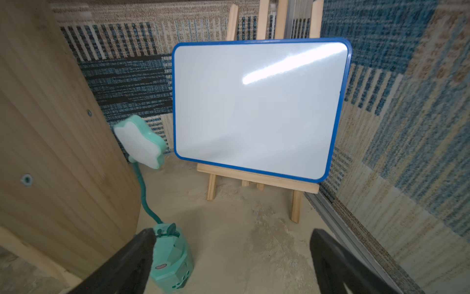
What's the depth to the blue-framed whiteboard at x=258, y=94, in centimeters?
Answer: 28.3 centimeters.
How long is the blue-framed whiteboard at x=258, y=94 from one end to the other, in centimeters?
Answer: 30.0 centimeters.
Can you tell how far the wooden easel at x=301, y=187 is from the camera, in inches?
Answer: 11.4 inches.
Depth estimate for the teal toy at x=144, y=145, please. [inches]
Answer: 5.2 inches.
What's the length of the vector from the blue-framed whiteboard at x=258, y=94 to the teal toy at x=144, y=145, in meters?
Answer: 0.206 meters.
